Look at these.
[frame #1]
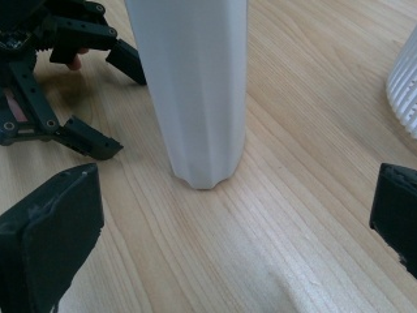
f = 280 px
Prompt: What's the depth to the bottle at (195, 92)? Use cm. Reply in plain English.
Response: The bottle at (195, 92) has a depth from the camera of 13.2 centimetres.

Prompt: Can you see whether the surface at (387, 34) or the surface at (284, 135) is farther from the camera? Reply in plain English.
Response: Checking the surface at (387, 34) against the surface at (284, 135), the farther from the camera turns out to be the surface at (387, 34).

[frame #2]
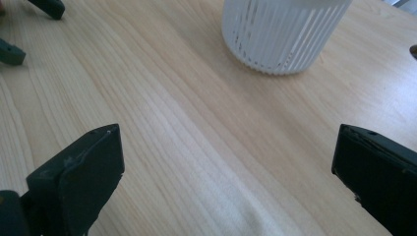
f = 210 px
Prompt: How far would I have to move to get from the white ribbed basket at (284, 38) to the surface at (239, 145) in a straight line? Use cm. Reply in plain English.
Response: The white ribbed basket at (284, 38) and the surface at (239, 145) sit about 10.3 centimetres from each other.

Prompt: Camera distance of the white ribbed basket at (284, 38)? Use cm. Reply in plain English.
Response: The white ribbed basket at (284, 38) has a depth from the camera of 18.9 centimetres.

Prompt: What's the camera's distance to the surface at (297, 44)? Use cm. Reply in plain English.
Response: In camera coordinates, the surface at (297, 44) has a depth of 19.3 centimetres.

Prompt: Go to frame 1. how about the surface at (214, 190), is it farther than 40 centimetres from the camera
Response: No

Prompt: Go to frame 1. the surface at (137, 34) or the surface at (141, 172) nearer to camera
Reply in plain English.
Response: Looking at the surface at (137, 34) and the surface at (141, 172), the camera sits closer to the surface at (137, 34).

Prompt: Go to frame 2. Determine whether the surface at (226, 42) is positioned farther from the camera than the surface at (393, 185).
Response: Yes

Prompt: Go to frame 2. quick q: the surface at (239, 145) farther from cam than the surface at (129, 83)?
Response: No

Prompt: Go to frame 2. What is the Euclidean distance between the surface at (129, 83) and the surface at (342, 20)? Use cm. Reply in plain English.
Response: The vector from the surface at (129, 83) to the surface at (342, 20) has a length of 30.4 centimetres.

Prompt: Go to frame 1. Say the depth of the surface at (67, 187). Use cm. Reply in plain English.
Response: The camera is separated from the surface at (67, 187) by 7.0 centimetres.

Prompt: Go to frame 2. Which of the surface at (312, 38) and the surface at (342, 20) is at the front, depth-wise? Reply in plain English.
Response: Depth-wise, of the surface at (312, 38) and the surface at (342, 20), the nearer is the surface at (312, 38).

